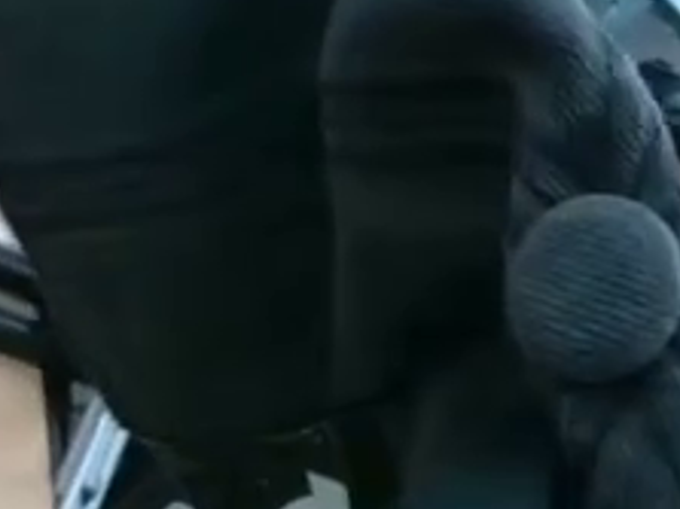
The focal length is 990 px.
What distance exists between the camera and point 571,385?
0.305 feet

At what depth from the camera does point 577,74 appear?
0.102 meters

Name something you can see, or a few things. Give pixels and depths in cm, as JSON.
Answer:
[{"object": "top button", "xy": [599, 288], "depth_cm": 9.1}]

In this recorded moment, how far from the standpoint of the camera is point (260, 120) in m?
0.132

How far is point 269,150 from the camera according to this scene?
0.133m

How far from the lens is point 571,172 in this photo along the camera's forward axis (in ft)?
0.334

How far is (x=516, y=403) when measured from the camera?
9.8 cm

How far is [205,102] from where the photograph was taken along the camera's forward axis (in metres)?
0.133

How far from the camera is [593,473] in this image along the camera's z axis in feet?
0.293
